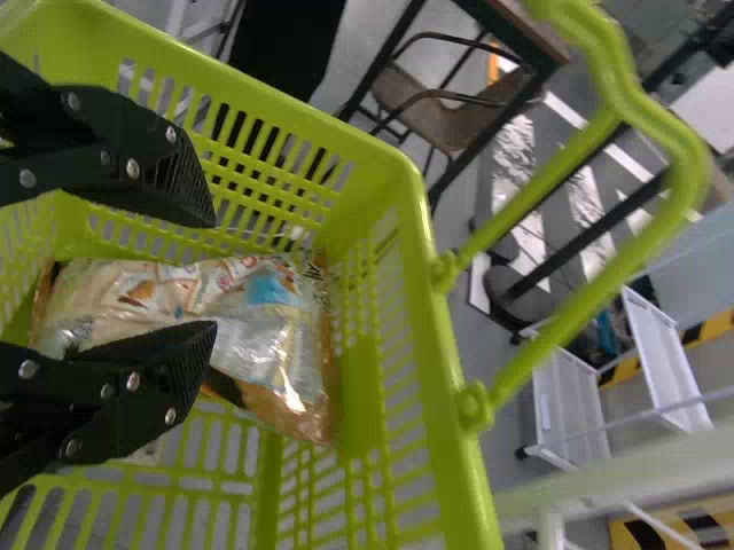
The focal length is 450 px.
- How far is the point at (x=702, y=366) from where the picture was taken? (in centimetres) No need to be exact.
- 158 centimetres.
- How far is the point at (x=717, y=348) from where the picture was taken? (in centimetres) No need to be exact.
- 156 centimetres.
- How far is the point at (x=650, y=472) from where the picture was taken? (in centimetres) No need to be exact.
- 19 centimetres.
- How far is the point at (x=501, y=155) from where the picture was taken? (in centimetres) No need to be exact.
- 298 centimetres.
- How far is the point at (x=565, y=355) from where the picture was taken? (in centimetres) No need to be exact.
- 190 centimetres.
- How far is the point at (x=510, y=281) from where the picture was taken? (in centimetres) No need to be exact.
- 207 centimetres.
